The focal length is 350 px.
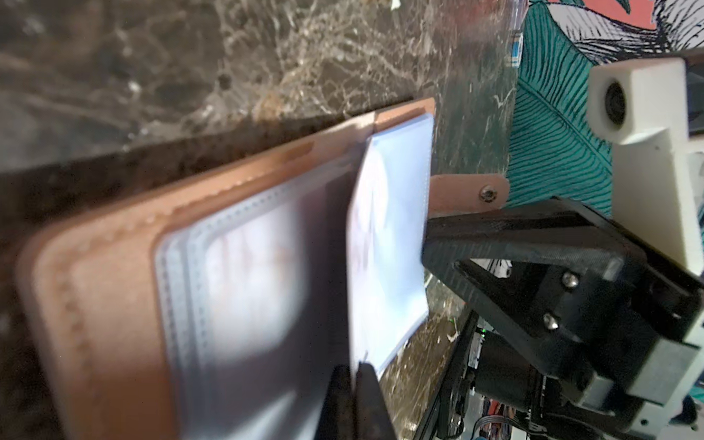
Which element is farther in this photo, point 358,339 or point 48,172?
point 358,339

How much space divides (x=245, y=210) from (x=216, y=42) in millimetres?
31

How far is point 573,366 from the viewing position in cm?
16.8

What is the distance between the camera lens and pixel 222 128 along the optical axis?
0.071 metres

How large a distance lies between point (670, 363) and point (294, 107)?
162 millimetres

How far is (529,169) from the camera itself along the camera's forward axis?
0.609 metres

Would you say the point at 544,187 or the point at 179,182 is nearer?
the point at 179,182

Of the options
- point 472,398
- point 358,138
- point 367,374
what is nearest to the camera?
point 367,374

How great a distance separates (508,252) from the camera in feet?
0.547

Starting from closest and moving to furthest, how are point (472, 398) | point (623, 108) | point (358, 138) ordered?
point (358, 138)
point (623, 108)
point (472, 398)

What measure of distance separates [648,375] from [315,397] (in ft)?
0.426

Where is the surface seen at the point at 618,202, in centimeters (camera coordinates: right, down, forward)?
(13.9, -0.9, 18.5)

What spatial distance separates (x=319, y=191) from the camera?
3.57 inches

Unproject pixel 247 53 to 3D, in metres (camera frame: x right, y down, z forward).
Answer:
(-0.022, -0.033, 0.072)

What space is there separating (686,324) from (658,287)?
0.017 meters

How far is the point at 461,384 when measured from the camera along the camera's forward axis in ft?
1.180

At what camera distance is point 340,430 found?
7.5cm

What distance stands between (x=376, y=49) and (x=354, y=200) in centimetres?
5.5

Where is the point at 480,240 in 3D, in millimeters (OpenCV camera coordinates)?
(61, 8, 170)

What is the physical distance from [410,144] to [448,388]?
256 millimetres

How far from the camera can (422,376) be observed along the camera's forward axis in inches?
10.44

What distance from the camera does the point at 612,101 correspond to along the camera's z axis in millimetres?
153
